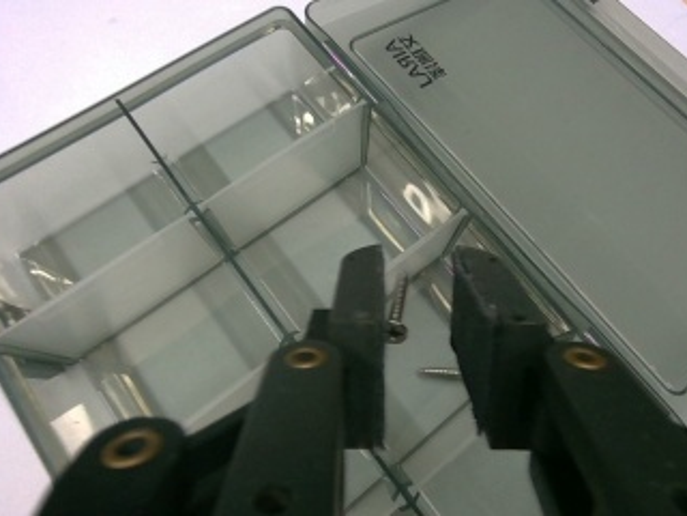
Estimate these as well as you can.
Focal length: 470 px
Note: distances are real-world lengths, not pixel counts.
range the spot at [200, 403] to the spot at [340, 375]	11 cm
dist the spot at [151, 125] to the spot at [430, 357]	13 cm
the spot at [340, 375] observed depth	7 cm
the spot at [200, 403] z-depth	16 cm
